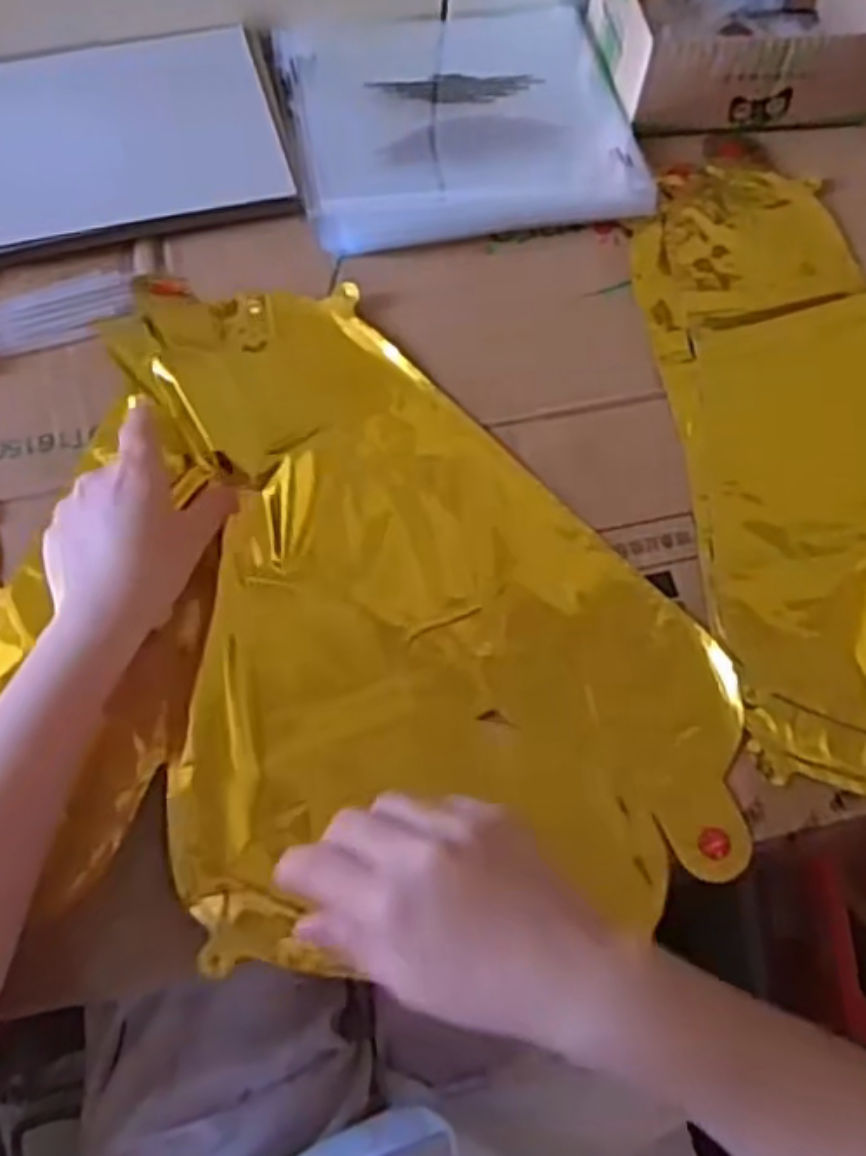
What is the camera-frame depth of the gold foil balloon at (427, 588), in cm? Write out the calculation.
Edge pixels: (340, 290), (340, 974)
Actual span across the line of sight ≈ 35.8 cm
Apparent span = 974 − 290 = 684 px
Focal length ≈ 1000 px
Depth = focal length × actual span / apparent span = 1000 × 35.8 / 684 = 52.3 cm
